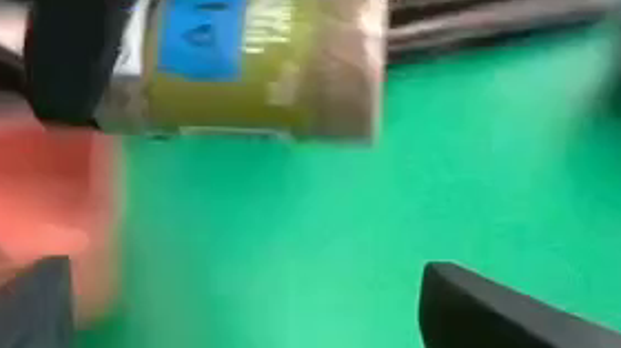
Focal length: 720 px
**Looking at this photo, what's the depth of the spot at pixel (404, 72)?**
~59.5 centimeters

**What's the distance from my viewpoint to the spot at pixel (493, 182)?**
~50.6 centimeters

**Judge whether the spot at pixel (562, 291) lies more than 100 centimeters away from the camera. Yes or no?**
no

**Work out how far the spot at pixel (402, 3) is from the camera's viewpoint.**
~64.3 centimeters

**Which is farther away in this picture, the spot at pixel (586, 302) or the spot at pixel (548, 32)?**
the spot at pixel (548, 32)

